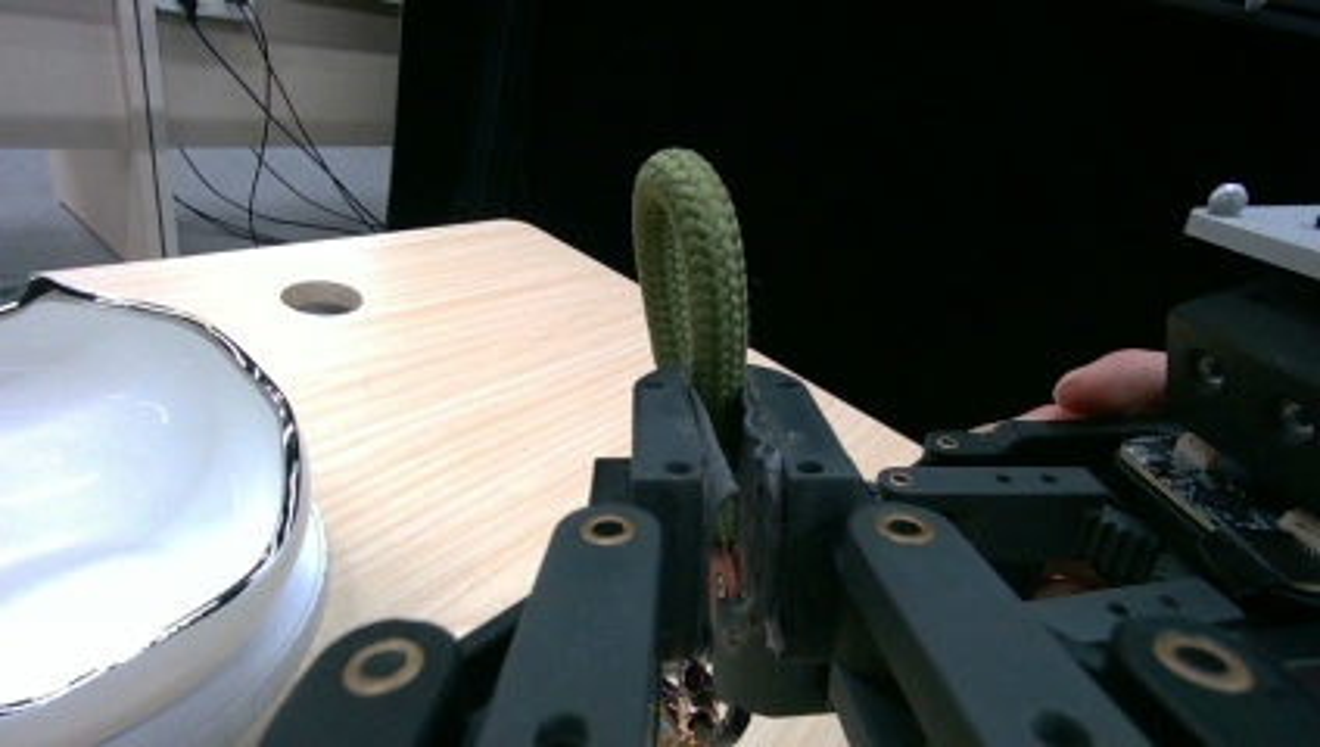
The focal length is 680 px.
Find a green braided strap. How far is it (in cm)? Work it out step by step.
Position in the image: (686, 219)
Opposite edges: (674, 152), (713, 423)
Size in the image = √((713 - 674)² + (423 - 152)²) = 274 px
Physical size ≈ 4.1 cm
Depth = focal length · physical size / size in the image = 680 · 4.1 / 274 = 10.2 cm
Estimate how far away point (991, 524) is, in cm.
15.0
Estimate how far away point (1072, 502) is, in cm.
14.7
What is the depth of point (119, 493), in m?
0.229
